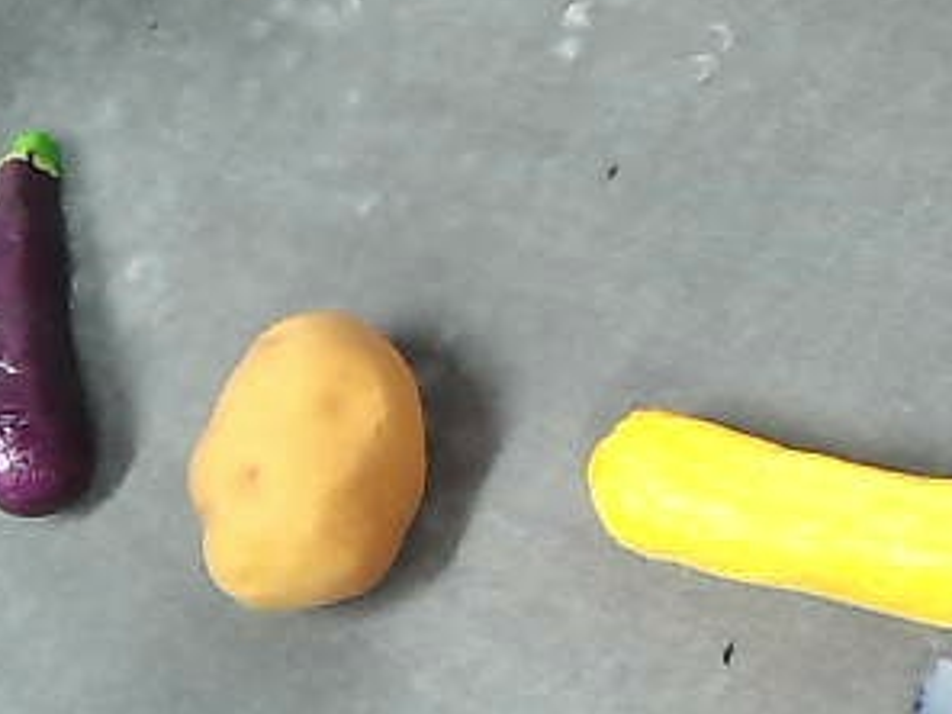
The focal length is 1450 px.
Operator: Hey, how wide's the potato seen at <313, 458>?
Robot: 6.7 cm.
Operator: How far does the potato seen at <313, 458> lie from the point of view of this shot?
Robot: 39.4 cm.
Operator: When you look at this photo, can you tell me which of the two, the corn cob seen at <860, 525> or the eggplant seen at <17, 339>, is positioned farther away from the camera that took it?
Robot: The eggplant.
